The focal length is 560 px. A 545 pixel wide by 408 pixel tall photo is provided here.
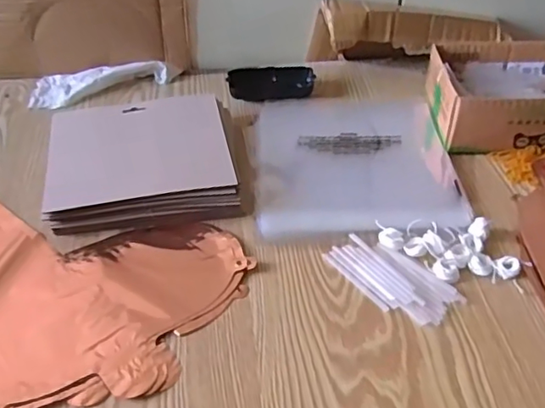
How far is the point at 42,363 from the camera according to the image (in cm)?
44.9

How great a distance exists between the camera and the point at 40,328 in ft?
1.56

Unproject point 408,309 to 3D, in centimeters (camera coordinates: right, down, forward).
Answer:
(11.3, 8.9, 49.1)

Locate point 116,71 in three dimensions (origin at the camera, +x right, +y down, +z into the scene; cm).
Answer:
(-21.4, -18.2, 75.0)

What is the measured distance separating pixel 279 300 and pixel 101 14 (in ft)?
1.59

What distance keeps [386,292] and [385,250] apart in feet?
0.17

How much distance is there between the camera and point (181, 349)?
464 millimetres

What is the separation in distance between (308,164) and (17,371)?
0.36 metres

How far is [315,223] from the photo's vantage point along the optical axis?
567mm

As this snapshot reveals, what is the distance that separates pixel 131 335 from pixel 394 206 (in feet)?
0.93

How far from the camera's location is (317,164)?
0.63 meters

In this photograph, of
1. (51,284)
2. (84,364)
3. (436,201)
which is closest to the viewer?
(84,364)

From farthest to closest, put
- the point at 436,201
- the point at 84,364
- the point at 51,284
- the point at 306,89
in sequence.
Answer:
the point at 306,89
the point at 436,201
the point at 51,284
the point at 84,364

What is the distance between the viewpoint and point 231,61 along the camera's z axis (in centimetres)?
78.8

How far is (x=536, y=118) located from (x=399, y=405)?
356 mm

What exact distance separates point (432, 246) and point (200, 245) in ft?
0.70

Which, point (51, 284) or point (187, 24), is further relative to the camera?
point (187, 24)

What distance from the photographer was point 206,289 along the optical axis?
1.661 feet

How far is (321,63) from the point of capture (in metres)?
0.81

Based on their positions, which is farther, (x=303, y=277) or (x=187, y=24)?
(x=187, y=24)

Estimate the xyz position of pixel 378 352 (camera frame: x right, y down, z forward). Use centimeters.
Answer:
(8.4, 11.9, 46.5)

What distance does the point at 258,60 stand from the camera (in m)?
0.79
